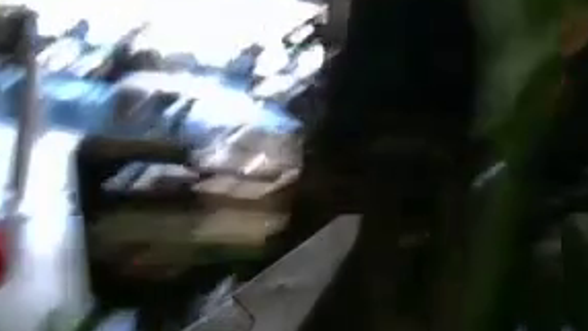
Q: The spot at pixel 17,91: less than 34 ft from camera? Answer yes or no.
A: yes
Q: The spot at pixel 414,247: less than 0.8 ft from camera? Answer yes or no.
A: yes
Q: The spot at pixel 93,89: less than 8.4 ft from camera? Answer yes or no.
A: no
